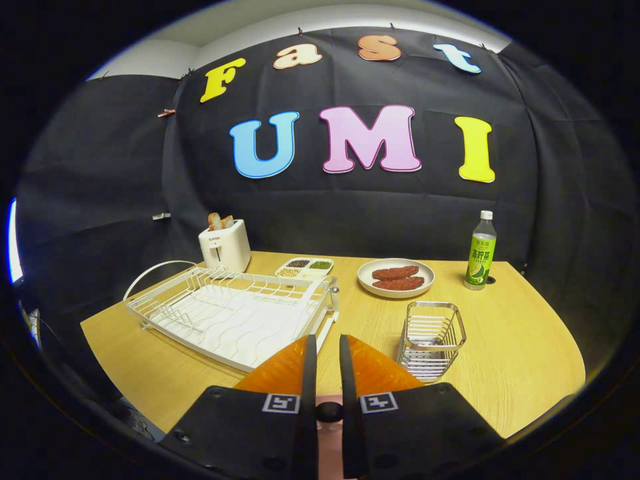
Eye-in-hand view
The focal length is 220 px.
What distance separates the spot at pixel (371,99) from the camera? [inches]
24.6
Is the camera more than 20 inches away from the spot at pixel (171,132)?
yes
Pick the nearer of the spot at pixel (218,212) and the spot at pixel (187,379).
spot at pixel (187,379)
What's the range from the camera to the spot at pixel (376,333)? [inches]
13.3
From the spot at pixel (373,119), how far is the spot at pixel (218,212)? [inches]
30.5
